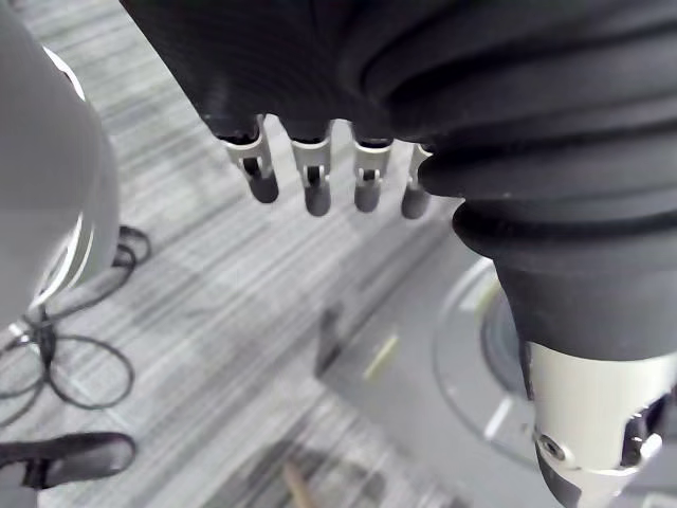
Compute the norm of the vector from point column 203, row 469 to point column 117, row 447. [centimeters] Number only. 14.1
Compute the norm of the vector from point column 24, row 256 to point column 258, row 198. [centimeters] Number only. 9.7
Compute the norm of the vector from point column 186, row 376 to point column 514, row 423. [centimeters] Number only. 49.9
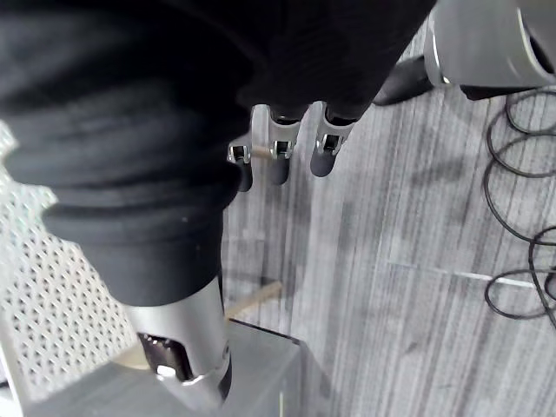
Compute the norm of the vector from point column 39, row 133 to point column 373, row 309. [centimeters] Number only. 69.7
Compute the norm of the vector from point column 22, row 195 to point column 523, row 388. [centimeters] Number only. 89.2
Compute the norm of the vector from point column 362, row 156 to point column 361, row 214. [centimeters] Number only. 13.2
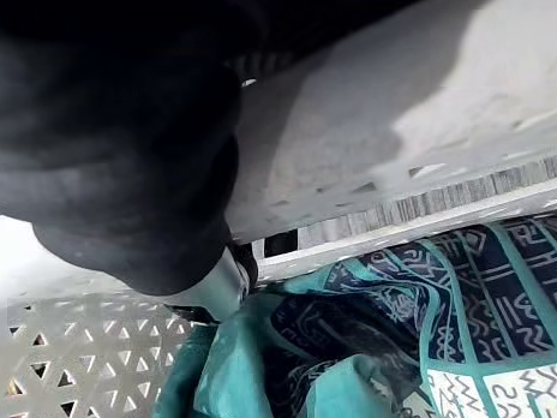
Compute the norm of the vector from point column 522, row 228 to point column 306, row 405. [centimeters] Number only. 10.2
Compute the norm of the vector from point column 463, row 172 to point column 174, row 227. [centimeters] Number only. 6.1
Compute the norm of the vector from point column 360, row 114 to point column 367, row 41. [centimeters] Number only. 1.2
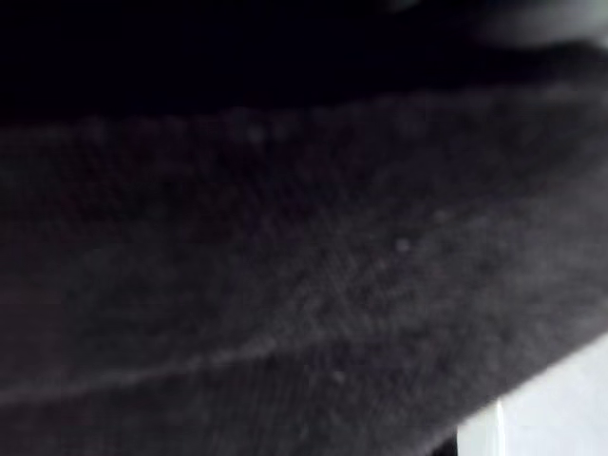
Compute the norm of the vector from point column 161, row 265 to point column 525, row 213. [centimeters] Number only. 6.9
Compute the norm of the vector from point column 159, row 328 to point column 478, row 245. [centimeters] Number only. 6.5
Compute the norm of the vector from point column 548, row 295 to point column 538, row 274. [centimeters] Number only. 0.6
